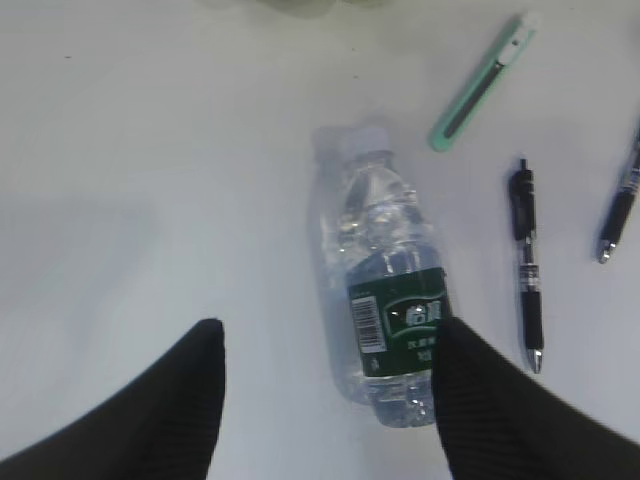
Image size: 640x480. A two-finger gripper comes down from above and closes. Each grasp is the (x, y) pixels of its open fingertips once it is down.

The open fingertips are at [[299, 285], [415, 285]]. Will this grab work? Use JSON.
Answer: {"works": false, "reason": "finger_hits_object"}

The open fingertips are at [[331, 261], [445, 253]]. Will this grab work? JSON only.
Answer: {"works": true}

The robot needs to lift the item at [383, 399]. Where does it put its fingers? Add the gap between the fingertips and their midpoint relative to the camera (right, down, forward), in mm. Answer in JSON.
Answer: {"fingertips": [[327, 276], [450, 261]], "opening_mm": 78, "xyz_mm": [43, 28, 305]}

